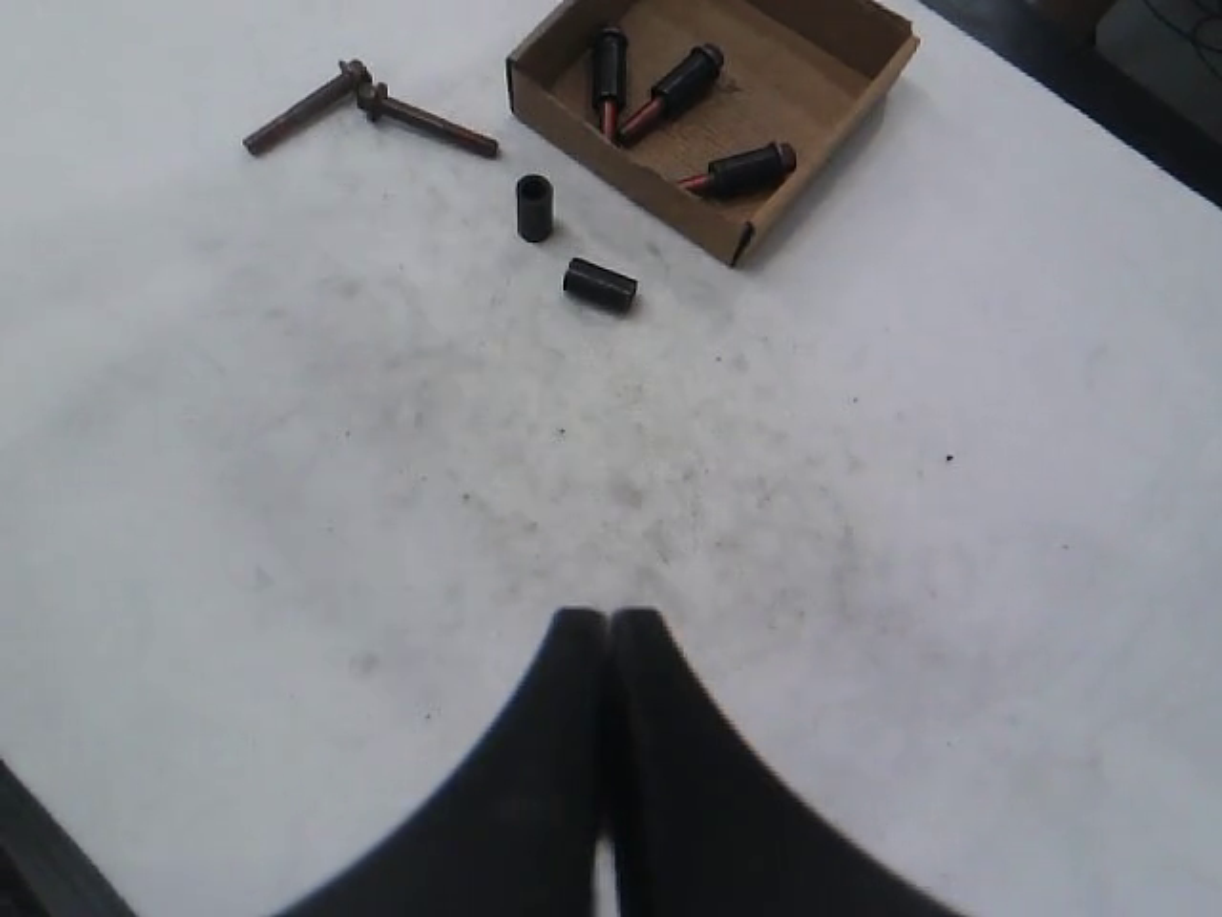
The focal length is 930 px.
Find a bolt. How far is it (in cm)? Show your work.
Position in the image: (354, 75)
Opposite edges: (247, 146), (363, 65)
Apparent size = √((363 - 247)² + (146 - 65)²) = 141 px
True size ≈ 7.2 cm
Distance from the camera = focal length × true size / apparent size = 930 × 7.2 / 141 = 47.5 cm
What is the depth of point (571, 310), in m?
0.462
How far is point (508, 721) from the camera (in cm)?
8.8
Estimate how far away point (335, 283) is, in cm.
45.9
